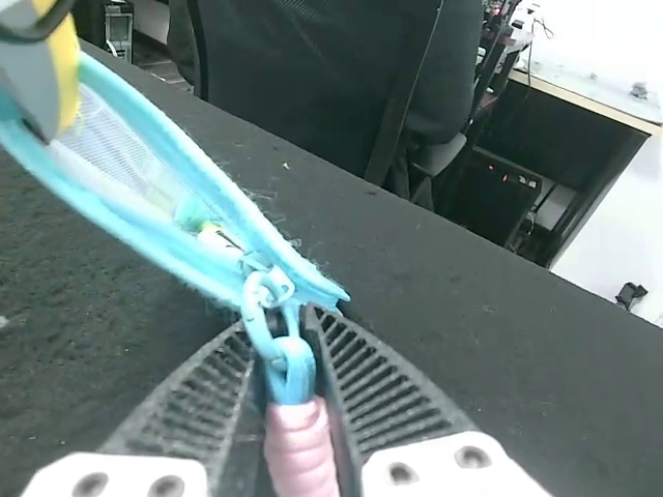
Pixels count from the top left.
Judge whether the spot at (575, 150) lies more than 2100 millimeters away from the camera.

No.

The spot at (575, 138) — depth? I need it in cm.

Around 130.9 centimeters.

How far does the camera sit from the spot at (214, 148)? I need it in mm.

Around 428 millimeters.

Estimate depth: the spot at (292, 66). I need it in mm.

Around 689 millimeters.

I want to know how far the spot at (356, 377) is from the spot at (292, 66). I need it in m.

Around 0.663 meters.

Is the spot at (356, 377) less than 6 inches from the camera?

Yes.

